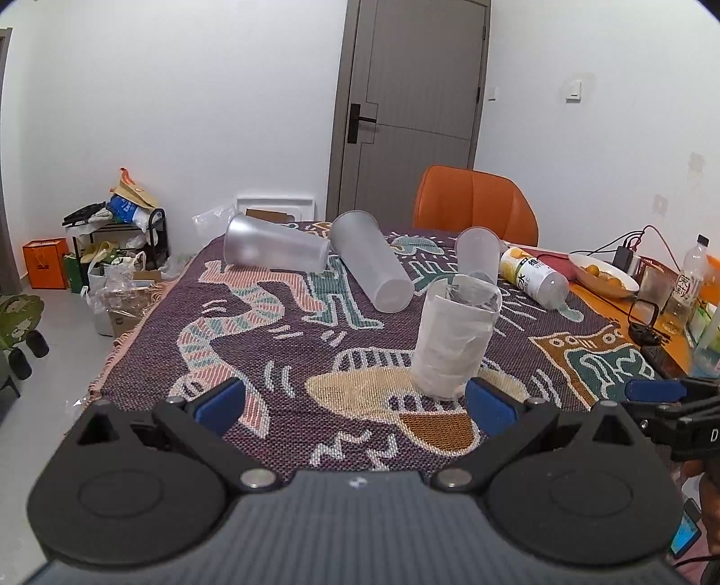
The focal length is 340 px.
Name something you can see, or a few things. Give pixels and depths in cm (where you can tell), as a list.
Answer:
- yellow-labelled bottle (536, 277): 47.6 cm
- orange chair (473, 203): 104.6 cm
- woven patterned cloth (288, 360): 31.8 cm
- counter (648, 311)
- paper-wrapped clear cup (455, 338)
- grey door (419, 104): 165.7 cm

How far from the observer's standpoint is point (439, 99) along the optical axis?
165.3cm

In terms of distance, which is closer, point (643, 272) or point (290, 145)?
point (643, 272)

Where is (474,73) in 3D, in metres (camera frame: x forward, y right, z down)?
(1.585, 0.707, -1.365)

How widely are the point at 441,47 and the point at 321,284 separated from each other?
1.85 metres

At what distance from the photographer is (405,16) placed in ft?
4.52

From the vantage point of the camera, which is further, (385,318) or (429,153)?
(429,153)

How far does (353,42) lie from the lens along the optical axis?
4.703 feet

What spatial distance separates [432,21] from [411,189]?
3.560 ft

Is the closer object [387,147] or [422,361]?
[422,361]

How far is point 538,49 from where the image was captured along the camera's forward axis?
1086mm

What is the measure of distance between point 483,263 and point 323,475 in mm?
470

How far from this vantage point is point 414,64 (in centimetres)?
153.3

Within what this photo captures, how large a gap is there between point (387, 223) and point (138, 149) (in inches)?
62.44

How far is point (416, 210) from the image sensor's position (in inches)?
37.40

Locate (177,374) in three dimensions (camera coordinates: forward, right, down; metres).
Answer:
(0.275, -0.168, 0.069)

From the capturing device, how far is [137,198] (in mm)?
1523

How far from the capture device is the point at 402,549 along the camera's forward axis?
0.04m
